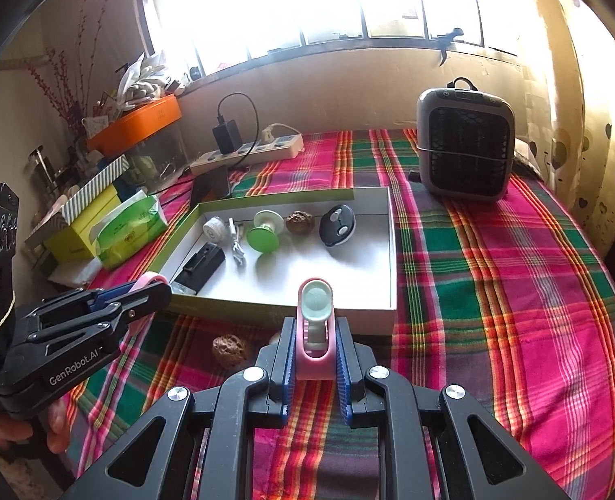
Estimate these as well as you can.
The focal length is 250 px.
[request] Point <178, 141> and the pink holder located at <314, 314>: which is further from the camera? (Use 'unknown' if it's out of view.)
[reply] Point <178, 141>
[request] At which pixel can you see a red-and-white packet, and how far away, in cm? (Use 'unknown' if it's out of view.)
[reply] unknown
